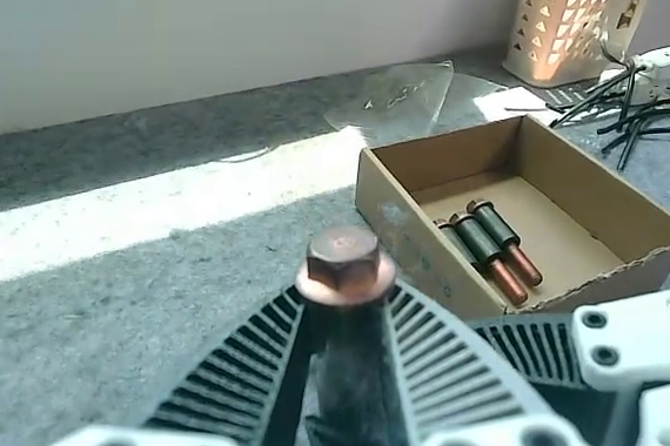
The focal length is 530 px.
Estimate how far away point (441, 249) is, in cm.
29.2
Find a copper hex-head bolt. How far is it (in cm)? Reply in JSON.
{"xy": [344, 270], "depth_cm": 10.4}
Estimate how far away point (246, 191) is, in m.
0.40
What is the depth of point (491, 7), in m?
0.63
